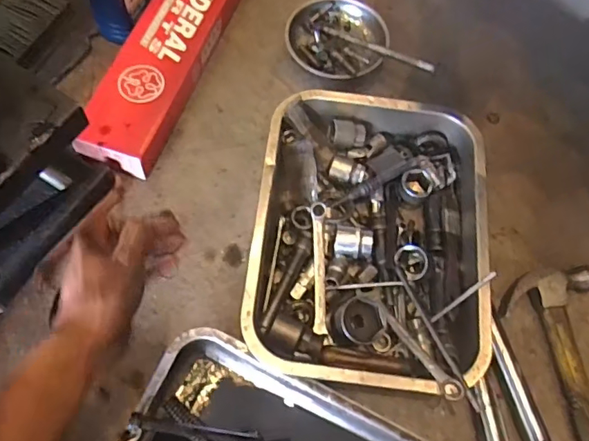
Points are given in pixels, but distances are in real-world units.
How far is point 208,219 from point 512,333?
393 mm

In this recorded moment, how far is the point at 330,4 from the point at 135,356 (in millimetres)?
570

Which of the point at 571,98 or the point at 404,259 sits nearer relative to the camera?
the point at 404,259

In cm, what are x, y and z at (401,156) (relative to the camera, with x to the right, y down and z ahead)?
(13.6, -8.2, 67.5)

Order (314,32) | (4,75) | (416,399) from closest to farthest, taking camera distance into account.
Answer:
(4,75) < (416,399) < (314,32)

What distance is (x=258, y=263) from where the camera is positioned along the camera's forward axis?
570mm

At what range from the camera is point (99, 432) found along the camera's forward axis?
21.35 inches

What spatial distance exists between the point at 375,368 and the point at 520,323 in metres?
0.198

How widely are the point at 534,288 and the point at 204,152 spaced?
448 mm

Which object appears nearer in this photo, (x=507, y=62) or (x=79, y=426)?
(x=79, y=426)

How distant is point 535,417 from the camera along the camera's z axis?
0.563 metres

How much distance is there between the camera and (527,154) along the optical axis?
74.3 cm

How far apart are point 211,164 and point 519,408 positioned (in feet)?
1.543

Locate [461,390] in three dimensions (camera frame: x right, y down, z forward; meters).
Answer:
(0.164, 0.169, 0.516)

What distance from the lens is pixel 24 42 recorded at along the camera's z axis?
2.362 feet

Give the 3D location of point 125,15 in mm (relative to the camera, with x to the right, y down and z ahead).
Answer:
(-236, -285, 726)

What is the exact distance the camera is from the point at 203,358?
1.866ft

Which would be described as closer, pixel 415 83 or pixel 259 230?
pixel 259 230

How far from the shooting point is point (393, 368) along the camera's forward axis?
0.559 metres

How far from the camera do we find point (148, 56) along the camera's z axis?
703 mm

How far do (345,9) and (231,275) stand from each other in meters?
0.439

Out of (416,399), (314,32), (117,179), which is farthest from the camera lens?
(314,32)

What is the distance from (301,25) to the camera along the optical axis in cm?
79.0
